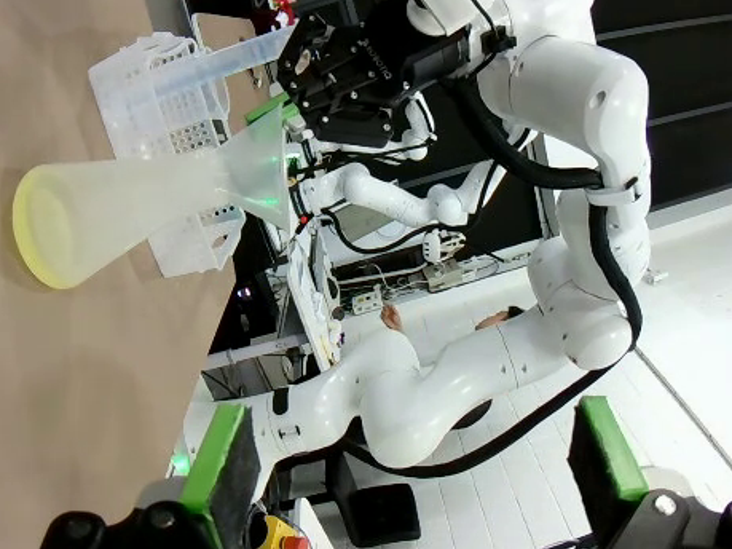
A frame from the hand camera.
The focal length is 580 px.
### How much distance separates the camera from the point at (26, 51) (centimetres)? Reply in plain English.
Along the camera's viewing axis, the point at (26, 51) is 45.0 centimetres out.

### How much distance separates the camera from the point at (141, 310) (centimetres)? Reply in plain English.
Along the camera's viewing axis, the point at (141, 310) is 59.5 centimetres out.

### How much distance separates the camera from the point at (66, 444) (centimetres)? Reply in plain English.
Along the camera's viewing axis, the point at (66, 444) is 39.0 centimetres out.

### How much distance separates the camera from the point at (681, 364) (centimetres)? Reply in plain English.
Along the camera's viewing axis, the point at (681, 364) is 315.6 centimetres out.

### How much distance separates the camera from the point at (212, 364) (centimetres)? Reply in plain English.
Along the camera's viewing axis, the point at (212, 364) is 210.3 centimetres out.

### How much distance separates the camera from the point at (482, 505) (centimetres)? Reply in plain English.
Along the camera's viewing axis, the point at (482, 505) is 283.2 centimetres out.

